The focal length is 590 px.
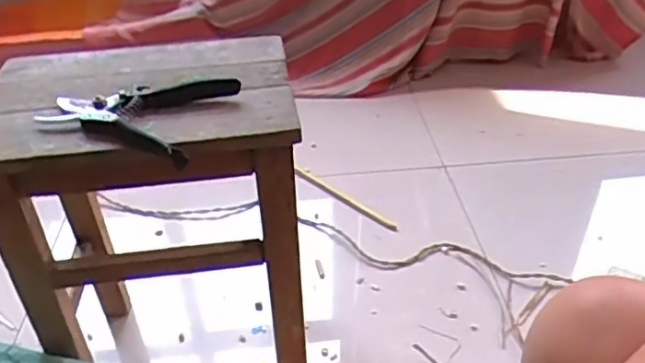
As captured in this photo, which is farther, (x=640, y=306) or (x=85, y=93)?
(x=85, y=93)

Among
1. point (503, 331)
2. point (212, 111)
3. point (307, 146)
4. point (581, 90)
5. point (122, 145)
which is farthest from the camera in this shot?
point (581, 90)

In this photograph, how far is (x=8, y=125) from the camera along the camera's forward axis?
609 mm

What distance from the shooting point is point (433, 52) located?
5.317 feet

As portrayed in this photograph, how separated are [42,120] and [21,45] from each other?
44.46 inches

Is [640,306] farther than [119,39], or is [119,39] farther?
[119,39]

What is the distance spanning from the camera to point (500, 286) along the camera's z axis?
1033mm

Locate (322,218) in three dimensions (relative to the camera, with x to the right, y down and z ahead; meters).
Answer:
(0.001, 0.074, 1.177)

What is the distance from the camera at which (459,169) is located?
4.345 feet

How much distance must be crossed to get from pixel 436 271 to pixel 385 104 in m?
0.650

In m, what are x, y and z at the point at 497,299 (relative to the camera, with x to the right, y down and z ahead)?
(0.296, 0.201, 1.006)

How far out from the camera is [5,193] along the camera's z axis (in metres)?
0.602

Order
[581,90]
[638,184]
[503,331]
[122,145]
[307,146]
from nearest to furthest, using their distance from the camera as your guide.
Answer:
[122,145] → [503,331] → [307,146] → [581,90] → [638,184]

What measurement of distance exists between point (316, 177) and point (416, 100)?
0.431m

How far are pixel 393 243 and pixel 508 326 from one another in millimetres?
266

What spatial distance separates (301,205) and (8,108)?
63.1 centimetres

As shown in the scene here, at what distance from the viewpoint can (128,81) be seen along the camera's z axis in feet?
2.291

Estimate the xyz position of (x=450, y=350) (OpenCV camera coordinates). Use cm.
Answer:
(19.9, 26.4, 92.5)

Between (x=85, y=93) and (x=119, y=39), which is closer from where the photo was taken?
(x=85, y=93)

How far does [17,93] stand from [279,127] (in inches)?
12.56

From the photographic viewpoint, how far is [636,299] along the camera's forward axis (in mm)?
358

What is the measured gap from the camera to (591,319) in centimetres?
36.0

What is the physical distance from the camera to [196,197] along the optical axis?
1.190 metres
